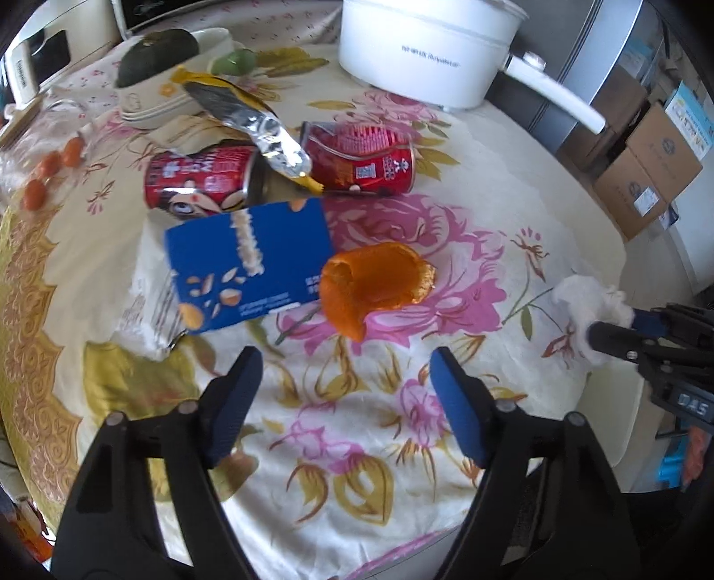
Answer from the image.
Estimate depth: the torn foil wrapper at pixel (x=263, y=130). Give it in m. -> 0.153 m.
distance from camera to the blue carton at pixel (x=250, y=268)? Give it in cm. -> 13.6 cm.
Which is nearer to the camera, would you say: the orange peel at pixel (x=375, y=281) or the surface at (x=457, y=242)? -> The orange peel at pixel (x=375, y=281).
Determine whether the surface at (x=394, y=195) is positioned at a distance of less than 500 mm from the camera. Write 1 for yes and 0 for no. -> 1
